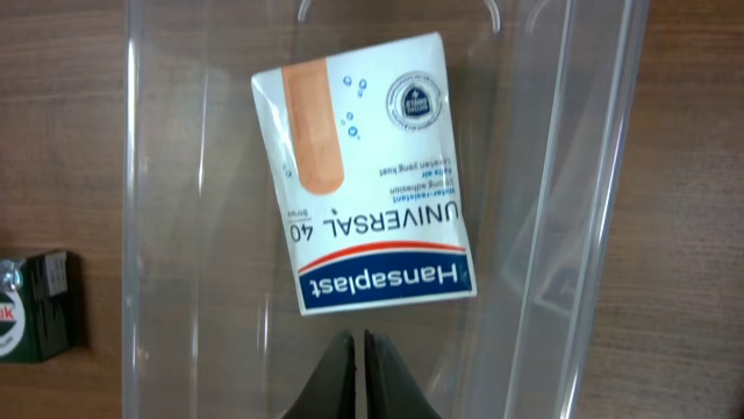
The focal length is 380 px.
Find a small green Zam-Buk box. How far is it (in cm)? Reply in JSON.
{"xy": [35, 296], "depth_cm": 21.1}
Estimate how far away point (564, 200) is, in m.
0.190
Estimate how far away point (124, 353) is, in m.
0.231
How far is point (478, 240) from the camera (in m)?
0.197
